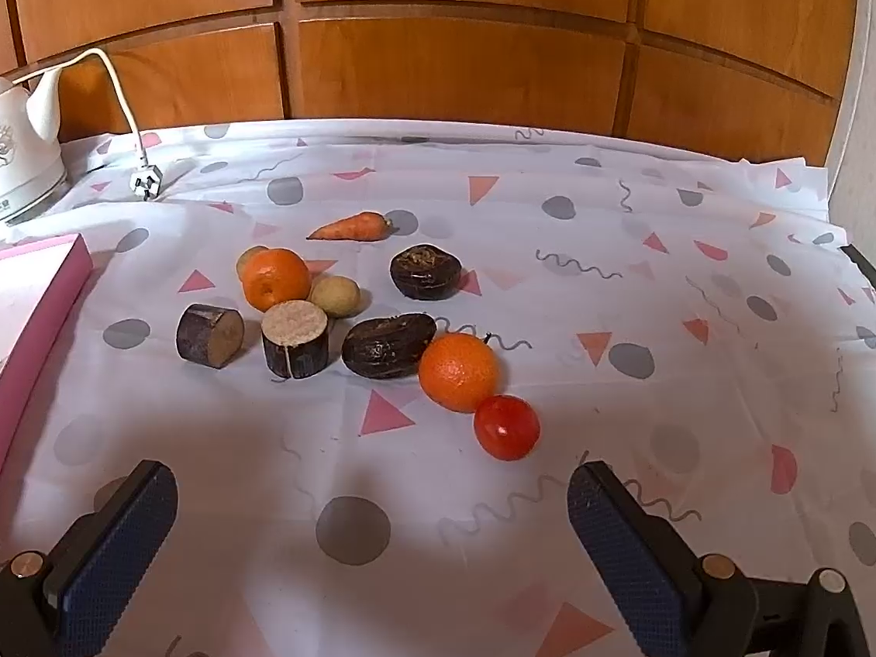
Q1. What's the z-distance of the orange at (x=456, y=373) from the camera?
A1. Seen from the camera, the orange at (x=456, y=373) lies at a depth of 21.2 centimetres.

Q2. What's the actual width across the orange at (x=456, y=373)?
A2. To grasp the orange at (x=456, y=373), the gripper must open about 3.7 centimetres.

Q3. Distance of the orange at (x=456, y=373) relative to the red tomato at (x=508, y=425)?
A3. A string stretched from the red tomato at (x=508, y=425) to the orange at (x=456, y=373) would measure 3.3 centimetres.

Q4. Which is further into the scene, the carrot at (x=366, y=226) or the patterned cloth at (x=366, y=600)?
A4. Given the carrot at (x=366, y=226) and the patterned cloth at (x=366, y=600), the farther one from the lens is the carrot.

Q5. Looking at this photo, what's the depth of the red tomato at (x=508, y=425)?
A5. The red tomato at (x=508, y=425) is at a depth of 19.8 centimetres.

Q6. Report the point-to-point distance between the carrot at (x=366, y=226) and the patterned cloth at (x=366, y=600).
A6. From the carrot at (x=366, y=226) to the patterned cloth at (x=366, y=600) it is 25.5 centimetres.

